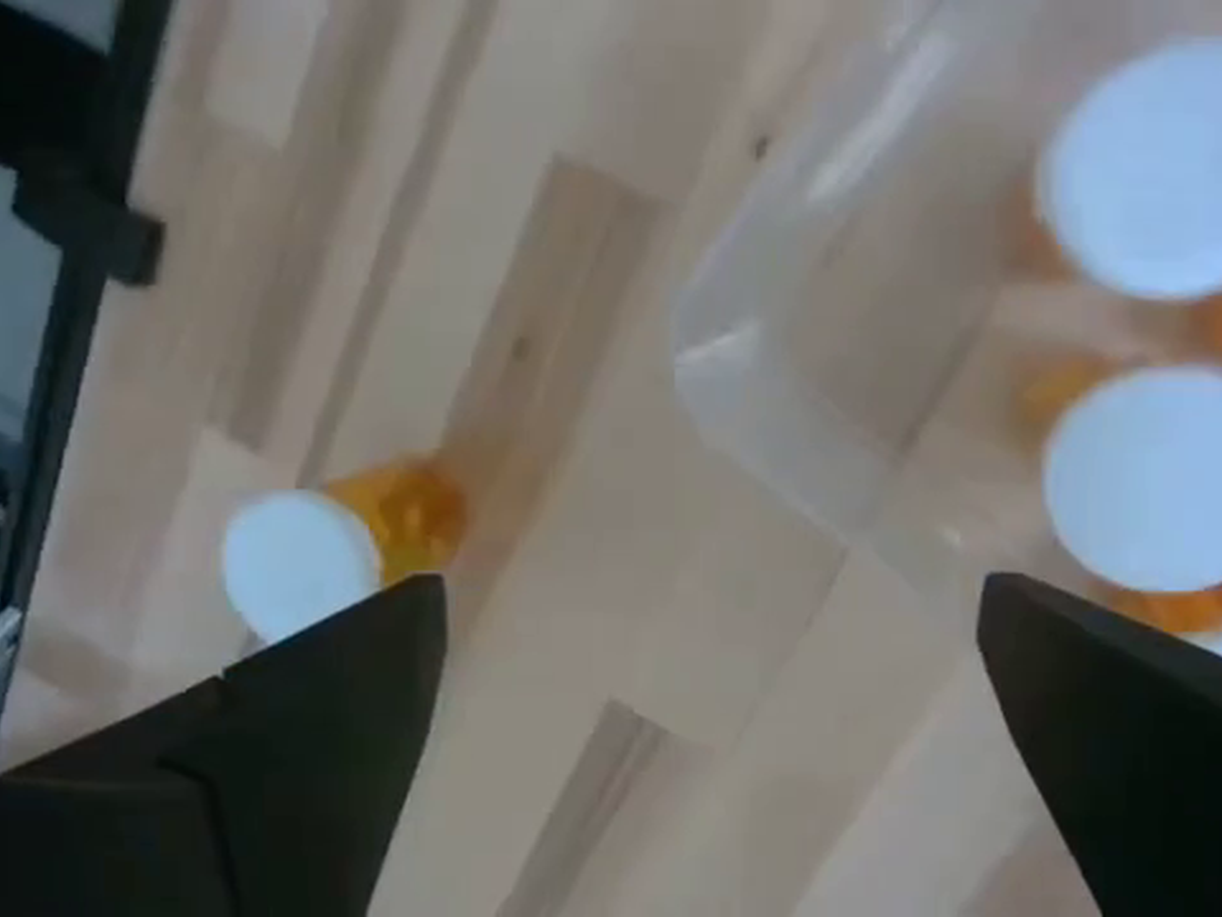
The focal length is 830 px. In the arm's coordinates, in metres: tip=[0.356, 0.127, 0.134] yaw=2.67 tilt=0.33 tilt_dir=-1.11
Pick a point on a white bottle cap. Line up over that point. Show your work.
White bottle cap: at (1179, 454)
Where the gripper would land: (801, 450)
Gap right in the picture: about 0.076 m
Gap up in the picture: about 0.012 m
Picture right, in the arm's axes = (cos(yaw), sin(yaw)) = (cos(2.67), sin(2.67)) = (-0.891, 0.454)
Picture up, in the arm's axes = (-sin(yaw), cos(yaw)) = (-0.454, -0.891)
Move = gap right * picture right + gap up * picture up = 0.076 * (-0.891, 0.454) + 0.012 * (-0.454, -0.891) = (-0.073, 0.024) m
Goal = tip + move = (0.356, 0.127) + (-0.073, 0.024) = (0.283, 0.151) m
Distance to move = sqrt((-0.073)^2 + 0.024^2) = 0.077 m
Lined up before the move (within 0.02 m)? 0.077 >= 0.02, so no
